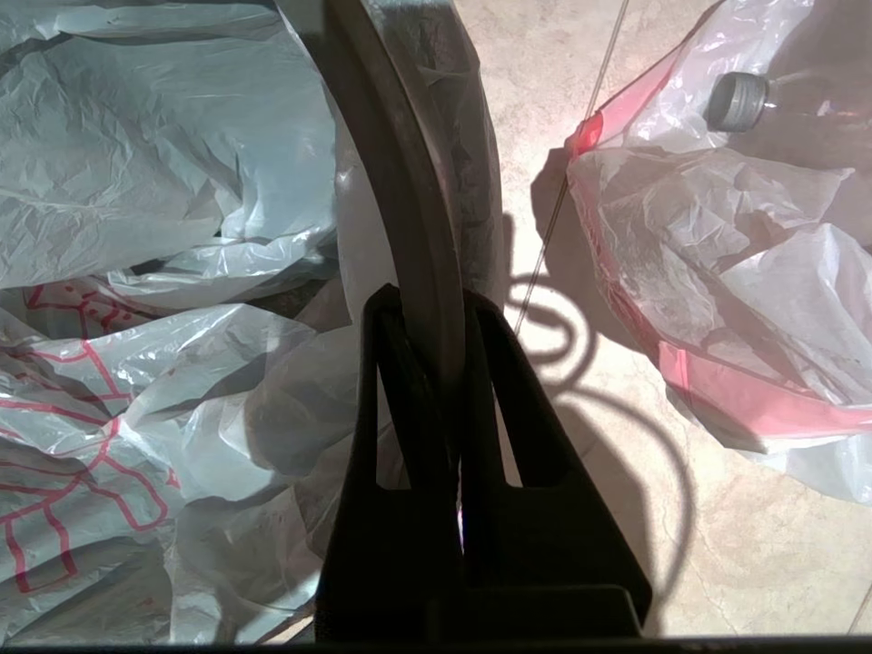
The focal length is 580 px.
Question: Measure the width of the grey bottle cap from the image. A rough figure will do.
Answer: about 1 inch

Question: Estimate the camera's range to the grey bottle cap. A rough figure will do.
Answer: about 11 inches

